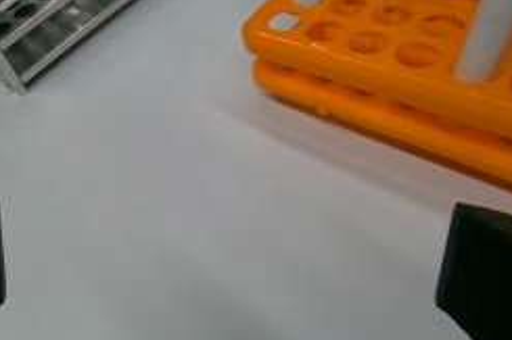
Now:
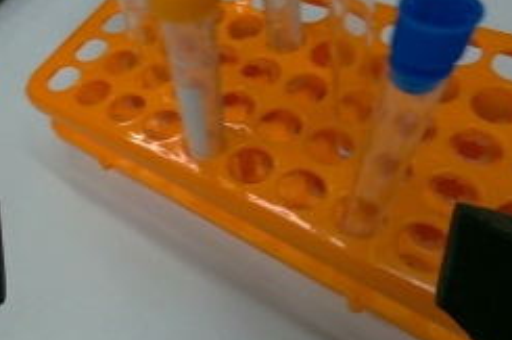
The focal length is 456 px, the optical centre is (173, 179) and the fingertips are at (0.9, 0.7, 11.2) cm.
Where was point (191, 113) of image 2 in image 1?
[499, 14]
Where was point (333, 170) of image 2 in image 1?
out of view
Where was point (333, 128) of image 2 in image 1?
out of view
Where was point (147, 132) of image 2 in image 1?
[397, 61]
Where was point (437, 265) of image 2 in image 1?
out of view
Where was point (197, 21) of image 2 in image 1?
out of view
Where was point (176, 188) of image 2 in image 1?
[422, 128]
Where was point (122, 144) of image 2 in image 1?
[362, 76]
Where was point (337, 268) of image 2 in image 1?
out of view
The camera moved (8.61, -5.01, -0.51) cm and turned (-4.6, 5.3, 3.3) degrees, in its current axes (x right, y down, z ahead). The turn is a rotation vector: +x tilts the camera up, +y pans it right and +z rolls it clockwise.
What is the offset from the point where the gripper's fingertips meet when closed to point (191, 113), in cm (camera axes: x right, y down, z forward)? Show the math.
Match in image 1: (499, 14)
Lens distortion: small
Without the rotation = (499, 14) rotated by (4.6, -5.3, -3.3) degrees = (438, -35)
Disparity in x = 438 - 191 = 247 px
Pixels from centre = 438 - 173 = 265 px
Depth = (focal length × move right - pixels from centre × move ahead) / disparity = (456 × 8.61 - 265 × (-0.51)) / 247 = (3926.16 - (-135.15)) / 247 = 4061.31 / 247 = 16.4 cm
Right of the camera = (x - centre x) × depth / focal length = (191 - 173) × 16.4 / 456 = 0.6 cm
Down from the camera = (y - centre y) × depth / focal length = (113 - 179) × 16.4 / 456 = -2.4 cm
From the fingertips = (right, down, depth) - fingertips = (0.6, -2.4, 16.4) - (0.9, 0.7, 11.2) = (-0.3, -3.1, 5.2) cm
Would closing now pinch that exact spot? no
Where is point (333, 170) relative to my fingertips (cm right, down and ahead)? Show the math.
Match in image 1: out of view, so can't triangulate
Depth by eye ≈ 17.0 cm
Right of the camera = (x - centre x) × depth / focal length = (333 - 173) × 17.0 / 456 = 6.0 cm
Down from the camera = (y - centre y) × depth / focal length = (170 - 179) × 17.0 / 456 = -0.3 cm
From the fingertips = (right, down, depth) - fingertips = (6.0, -0.3, 17.0) - (0.9, 0.7, 11.2) = (5.1, -1.0, 5.8) cm
Would closing now pinch that exact spot? no
